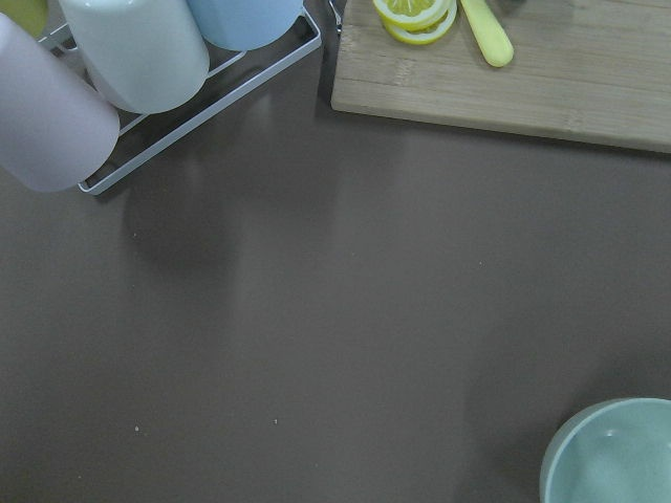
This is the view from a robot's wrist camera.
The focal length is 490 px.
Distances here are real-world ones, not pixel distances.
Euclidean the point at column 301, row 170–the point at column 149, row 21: 16.2 centimeters.
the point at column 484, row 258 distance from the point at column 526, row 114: 11.4 centimeters.
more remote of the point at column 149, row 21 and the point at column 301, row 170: The point at column 301, row 170.
